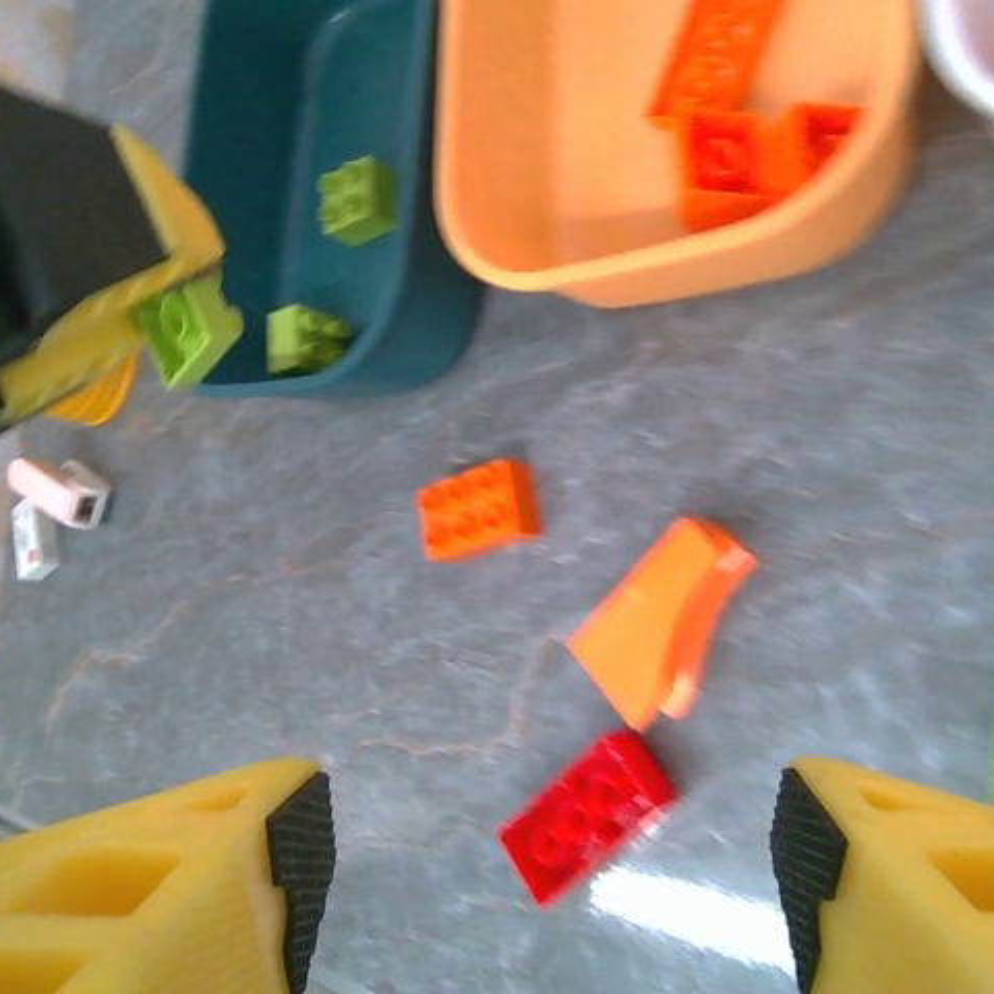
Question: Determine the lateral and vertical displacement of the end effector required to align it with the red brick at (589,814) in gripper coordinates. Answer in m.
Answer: 0.014 right, 0.156 down

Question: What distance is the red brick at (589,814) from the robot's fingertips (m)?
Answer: 0.209

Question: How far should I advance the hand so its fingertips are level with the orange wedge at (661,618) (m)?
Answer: 0.154

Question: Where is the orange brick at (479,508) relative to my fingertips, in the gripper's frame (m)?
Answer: 0.029 left, 0.080 down, 0.227 forward

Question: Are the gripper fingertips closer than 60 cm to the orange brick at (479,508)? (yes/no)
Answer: yes

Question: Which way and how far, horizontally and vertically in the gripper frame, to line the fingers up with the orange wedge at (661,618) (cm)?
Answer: 3.7 right, 8.3 down

